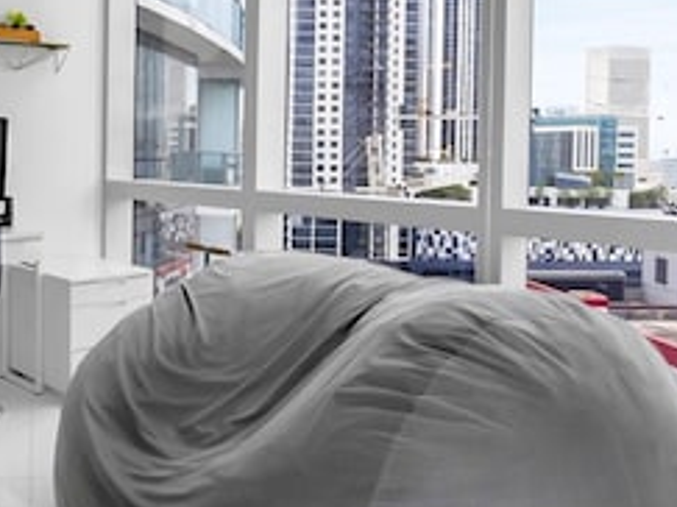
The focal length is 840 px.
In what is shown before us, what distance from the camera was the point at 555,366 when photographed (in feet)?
5.87

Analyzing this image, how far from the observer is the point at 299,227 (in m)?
3.81

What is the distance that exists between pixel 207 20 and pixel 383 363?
9.13 feet

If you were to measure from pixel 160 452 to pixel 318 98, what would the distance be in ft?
6.83

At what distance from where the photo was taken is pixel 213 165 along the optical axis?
4081 millimetres

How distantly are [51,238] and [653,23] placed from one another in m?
2.83

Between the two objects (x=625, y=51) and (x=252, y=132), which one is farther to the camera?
(x=252, y=132)

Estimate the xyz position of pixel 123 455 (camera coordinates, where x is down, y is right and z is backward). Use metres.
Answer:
(0.50, -0.54, -2.10)

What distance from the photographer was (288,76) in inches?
149

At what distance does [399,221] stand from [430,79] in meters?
0.59

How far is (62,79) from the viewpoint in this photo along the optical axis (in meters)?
4.04

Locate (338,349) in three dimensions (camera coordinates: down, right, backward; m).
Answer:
(0.22, -0.01, -2.05)

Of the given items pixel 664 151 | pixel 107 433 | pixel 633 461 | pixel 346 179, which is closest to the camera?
pixel 633 461

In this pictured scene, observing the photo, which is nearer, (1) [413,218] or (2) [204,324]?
(2) [204,324]

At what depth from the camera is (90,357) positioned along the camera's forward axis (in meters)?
2.44

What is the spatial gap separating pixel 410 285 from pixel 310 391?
45cm

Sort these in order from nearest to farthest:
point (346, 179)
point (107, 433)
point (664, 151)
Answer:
point (107, 433) < point (664, 151) < point (346, 179)

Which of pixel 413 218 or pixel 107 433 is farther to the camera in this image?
pixel 413 218

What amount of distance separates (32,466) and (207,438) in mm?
1197

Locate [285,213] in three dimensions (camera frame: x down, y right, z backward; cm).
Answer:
(-18, -25, -369)

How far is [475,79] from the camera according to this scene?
10.4ft

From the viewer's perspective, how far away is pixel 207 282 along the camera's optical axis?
97.2 inches

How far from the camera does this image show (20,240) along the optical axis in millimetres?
3668
